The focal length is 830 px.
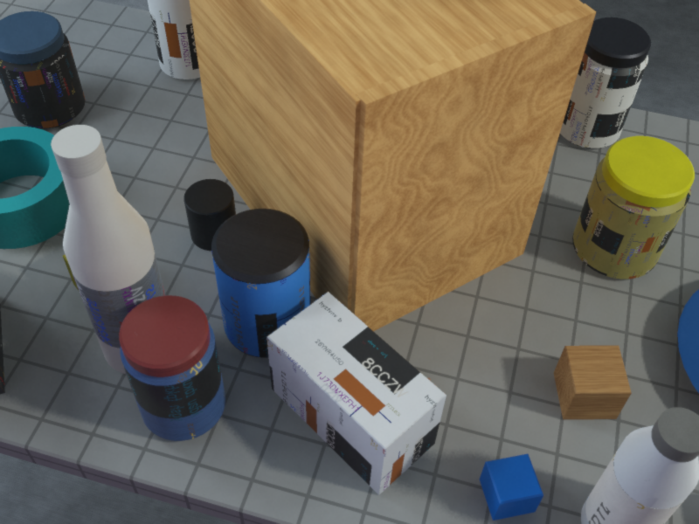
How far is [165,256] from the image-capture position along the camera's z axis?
755 mm

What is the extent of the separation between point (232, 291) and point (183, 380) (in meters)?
0.08

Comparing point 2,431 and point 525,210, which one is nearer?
point 2,431

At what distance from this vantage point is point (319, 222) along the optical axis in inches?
25.31

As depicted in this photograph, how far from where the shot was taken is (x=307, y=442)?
0.64 metres

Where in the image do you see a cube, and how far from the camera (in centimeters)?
(510, 486), 59.1 centimeters

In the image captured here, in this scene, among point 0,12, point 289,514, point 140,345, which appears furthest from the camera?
point 0,12

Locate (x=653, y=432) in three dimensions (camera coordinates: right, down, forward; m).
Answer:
(0.184, 0.104, 0.503)

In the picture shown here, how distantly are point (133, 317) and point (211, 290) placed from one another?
0.15 meters

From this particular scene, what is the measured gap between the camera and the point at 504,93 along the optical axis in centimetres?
57.1

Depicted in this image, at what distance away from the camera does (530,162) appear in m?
0.66

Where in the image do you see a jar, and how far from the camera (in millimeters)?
(633,206), 680 millimeters

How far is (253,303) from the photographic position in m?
0.63

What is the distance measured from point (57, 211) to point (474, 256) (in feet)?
1.24

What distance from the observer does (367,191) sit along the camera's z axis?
562 millimetres

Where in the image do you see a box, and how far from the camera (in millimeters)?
(355, 390), 585 millimeters

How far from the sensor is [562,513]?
0.61 meters

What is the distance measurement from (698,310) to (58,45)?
63.7 cm

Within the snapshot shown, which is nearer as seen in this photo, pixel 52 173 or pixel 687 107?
pixel 52 173

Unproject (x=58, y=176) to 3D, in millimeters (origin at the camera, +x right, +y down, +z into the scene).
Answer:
(-262, -77, 747)
